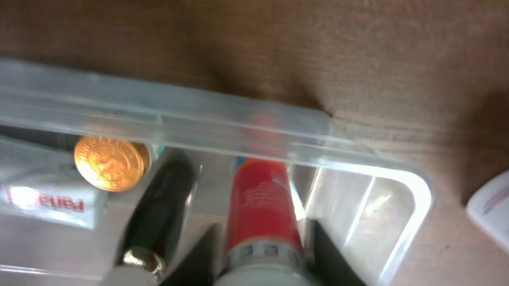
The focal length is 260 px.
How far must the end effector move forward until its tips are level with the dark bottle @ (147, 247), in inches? Still 1.2 inches.
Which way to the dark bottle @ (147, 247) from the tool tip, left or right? Left!
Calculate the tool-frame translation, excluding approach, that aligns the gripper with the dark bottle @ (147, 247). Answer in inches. It's 2.2 inches left and 1.5 inches down in the gripper's frame.
